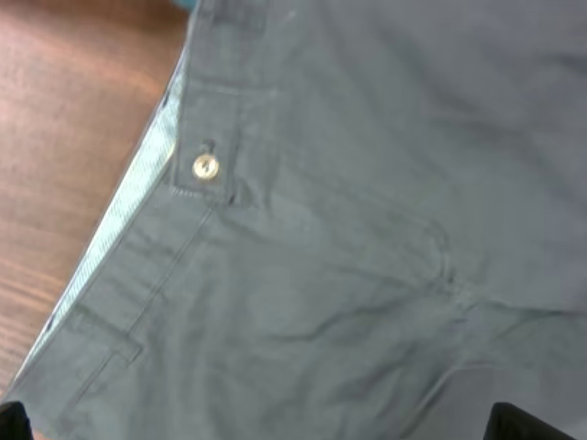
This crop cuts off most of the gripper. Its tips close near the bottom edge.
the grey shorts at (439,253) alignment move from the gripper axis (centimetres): 13 to the right and 7 down
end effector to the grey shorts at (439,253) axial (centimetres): 23
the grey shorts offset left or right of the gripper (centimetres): 13 to the right
